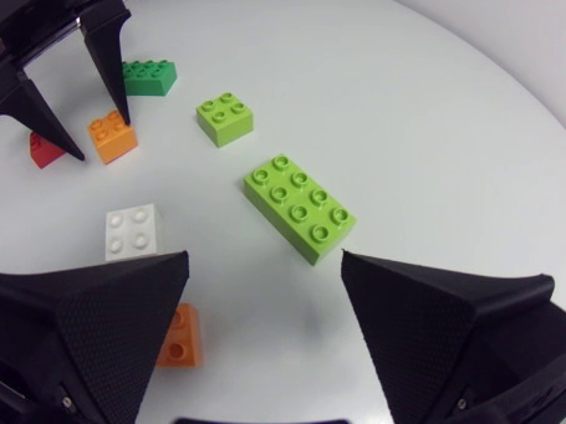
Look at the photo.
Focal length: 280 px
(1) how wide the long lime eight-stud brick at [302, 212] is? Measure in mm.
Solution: about 35 millimeters
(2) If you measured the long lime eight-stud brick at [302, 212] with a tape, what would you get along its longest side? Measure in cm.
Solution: about 6.3 centimeters
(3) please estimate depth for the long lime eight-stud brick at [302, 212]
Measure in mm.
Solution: about 154 millimeters
